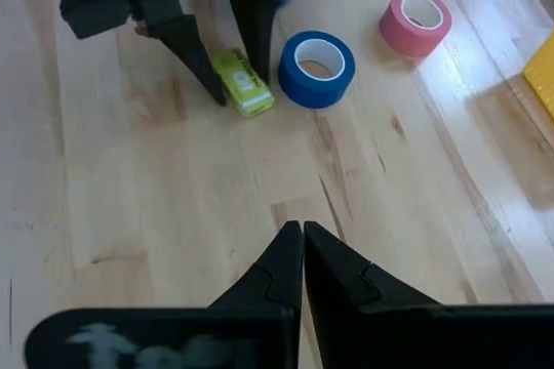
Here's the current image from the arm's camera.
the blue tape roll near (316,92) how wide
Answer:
Roughly 0.057 meters
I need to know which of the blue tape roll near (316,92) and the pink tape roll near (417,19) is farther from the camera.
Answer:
The pink tape roll
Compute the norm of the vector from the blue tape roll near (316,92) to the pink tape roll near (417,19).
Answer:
Roughly 0.149 meters
